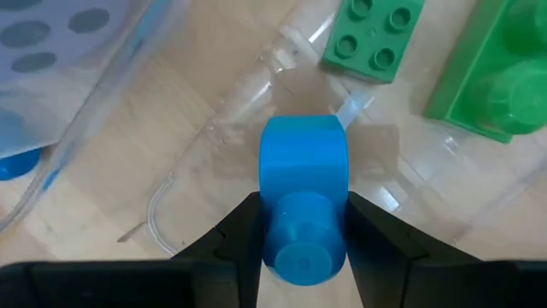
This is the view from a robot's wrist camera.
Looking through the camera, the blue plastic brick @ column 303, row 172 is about 94mm away.
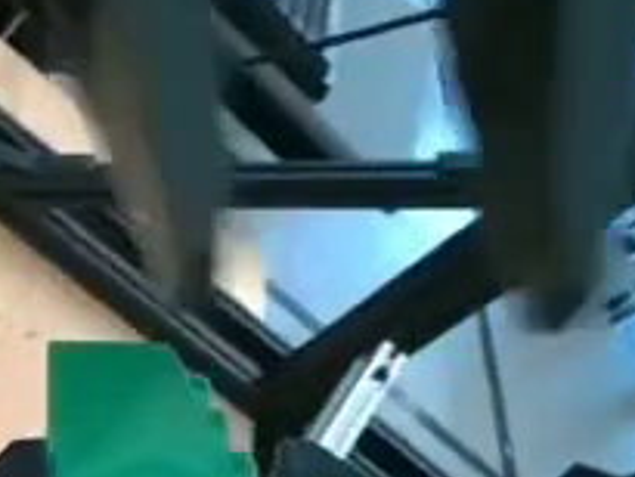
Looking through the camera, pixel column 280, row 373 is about 643mm away.
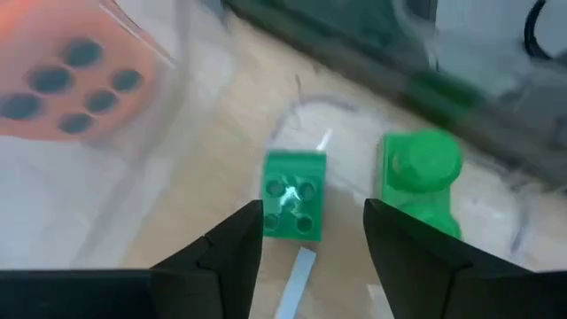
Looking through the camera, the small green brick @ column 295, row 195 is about 138mm away.
